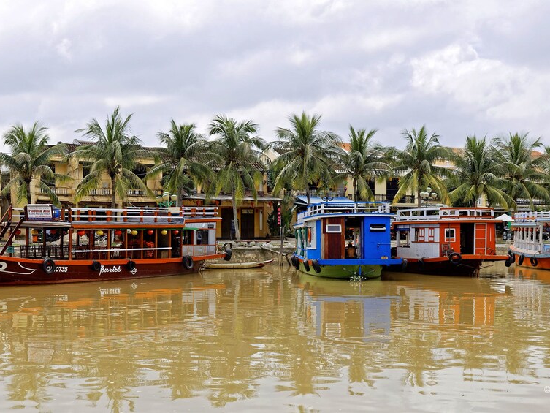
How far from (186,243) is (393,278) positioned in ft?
28.4

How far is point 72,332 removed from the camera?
39.8 feet

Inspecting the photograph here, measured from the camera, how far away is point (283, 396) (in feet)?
25.4

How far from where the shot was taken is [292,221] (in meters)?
42.9

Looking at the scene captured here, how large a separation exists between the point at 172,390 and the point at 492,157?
33748 mm

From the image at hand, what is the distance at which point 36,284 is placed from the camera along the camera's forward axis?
20.2 metres

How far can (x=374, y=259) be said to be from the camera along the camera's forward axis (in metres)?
21.9

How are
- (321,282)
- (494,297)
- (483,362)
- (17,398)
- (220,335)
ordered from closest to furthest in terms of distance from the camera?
(17,398), (483,362), (220,335), (494,297), (321,282)

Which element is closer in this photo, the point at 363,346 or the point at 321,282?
the point at 363,346

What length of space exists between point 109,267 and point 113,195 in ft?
35.1

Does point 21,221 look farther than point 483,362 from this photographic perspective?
Yes

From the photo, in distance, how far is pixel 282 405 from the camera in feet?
24.3

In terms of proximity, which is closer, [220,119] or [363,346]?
[363,346]

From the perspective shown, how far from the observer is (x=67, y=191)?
40837 mm

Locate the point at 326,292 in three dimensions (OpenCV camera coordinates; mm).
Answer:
(1640, 2703, 19169)

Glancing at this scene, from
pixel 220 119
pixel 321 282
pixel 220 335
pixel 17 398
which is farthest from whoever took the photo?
pixel 220 119

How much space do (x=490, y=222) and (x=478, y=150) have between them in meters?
13.6

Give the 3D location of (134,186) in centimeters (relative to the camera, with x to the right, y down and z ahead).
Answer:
(-774, -112, 3330)

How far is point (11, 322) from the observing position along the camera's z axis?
13.3 meters

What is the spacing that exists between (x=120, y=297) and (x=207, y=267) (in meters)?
10.7

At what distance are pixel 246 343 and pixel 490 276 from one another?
17410 mm

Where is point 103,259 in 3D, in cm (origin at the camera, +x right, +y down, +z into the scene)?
(-646, 198, 2282)

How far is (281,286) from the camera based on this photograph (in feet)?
70.6
